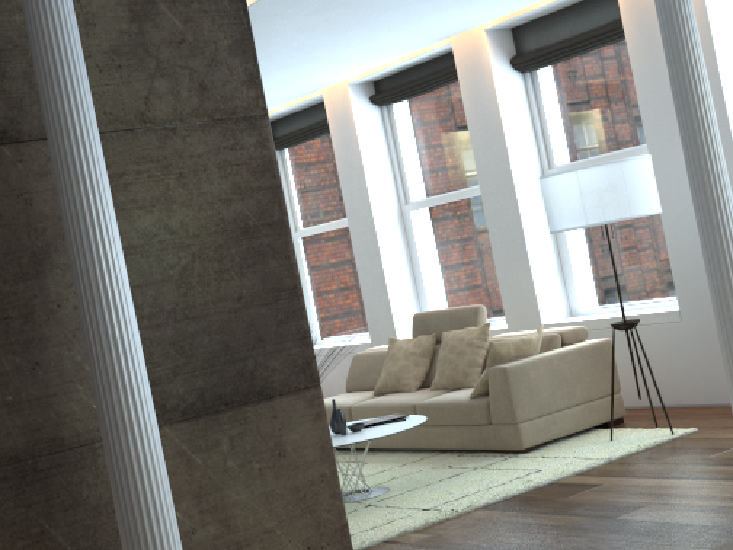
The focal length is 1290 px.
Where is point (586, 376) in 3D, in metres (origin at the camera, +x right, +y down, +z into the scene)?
(1.46, 0.67, 8.68)

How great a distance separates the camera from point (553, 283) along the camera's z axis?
10169 millimetres

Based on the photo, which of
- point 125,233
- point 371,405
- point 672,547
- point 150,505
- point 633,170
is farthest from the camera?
point 371,405

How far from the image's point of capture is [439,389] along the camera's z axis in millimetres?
9410

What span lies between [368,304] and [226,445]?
290 inches

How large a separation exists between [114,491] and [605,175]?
4.63m

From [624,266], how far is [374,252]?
103 inches

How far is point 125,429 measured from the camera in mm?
3912

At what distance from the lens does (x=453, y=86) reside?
36.0 feet

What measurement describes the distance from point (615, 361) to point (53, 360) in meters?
5.47

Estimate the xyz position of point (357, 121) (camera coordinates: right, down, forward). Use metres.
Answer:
(-0.09, -1.37, 11.53)

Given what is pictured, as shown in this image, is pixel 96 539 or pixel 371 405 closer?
pixel 96 539

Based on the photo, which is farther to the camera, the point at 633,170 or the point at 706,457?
the point at 633,170

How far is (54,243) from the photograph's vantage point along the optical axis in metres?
4.15

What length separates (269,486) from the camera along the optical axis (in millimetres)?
4532

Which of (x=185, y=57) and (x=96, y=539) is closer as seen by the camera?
(x=96, y=539)

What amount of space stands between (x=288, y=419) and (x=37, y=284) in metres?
1.05

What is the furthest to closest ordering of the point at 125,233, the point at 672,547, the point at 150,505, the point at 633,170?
the point at 633,170
the point at 672,547
the point at 125,233
the point at 150,505

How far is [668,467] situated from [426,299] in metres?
4.73

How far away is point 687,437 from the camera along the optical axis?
792 centimetres

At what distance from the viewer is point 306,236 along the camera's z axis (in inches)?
512

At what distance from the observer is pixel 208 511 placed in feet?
14.4

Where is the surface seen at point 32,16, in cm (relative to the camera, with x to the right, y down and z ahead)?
(-103, -80, 392)
